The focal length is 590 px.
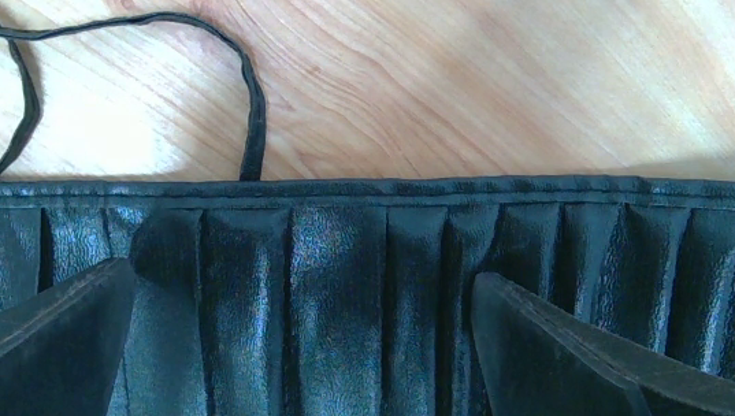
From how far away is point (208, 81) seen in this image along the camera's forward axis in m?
0.141

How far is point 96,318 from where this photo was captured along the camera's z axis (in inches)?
4.64

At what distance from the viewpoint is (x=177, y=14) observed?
0.442ft

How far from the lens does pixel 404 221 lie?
14.6 centimetres

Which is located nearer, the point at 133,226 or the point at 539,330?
the point at 539,330

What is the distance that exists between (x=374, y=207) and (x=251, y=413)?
0.061 metres

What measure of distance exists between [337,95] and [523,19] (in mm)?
46

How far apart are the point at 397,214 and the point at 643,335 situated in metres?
0.066

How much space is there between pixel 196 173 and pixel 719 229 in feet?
0.413

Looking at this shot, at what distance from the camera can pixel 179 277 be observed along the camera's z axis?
5.64 inches

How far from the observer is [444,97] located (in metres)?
0.145

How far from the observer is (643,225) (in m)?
0.147

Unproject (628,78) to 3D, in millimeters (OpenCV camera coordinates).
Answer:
(61, -30, 146)

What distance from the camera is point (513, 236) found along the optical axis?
0.147m

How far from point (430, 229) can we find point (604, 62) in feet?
0.184

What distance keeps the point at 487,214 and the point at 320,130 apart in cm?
4.5

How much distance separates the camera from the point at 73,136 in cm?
14.3

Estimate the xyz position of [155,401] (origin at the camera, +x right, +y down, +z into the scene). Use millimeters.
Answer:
(-56, 51, 150)

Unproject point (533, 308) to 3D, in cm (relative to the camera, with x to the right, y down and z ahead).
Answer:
(3.1, 1.9, 11.8)

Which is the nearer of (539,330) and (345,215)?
(539,330)

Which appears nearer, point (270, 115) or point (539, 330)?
point (539, 330)
